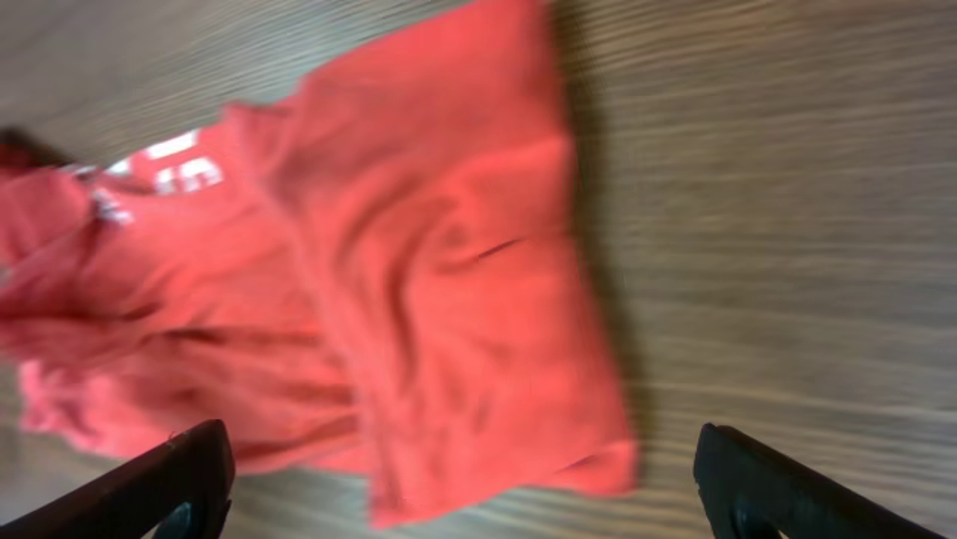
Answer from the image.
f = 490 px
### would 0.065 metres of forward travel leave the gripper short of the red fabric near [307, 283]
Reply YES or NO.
YES

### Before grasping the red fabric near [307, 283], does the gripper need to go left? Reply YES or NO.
YES

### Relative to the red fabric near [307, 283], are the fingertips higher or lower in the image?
lower

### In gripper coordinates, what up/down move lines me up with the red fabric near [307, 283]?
0.035 metres down

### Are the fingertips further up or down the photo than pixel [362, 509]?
up

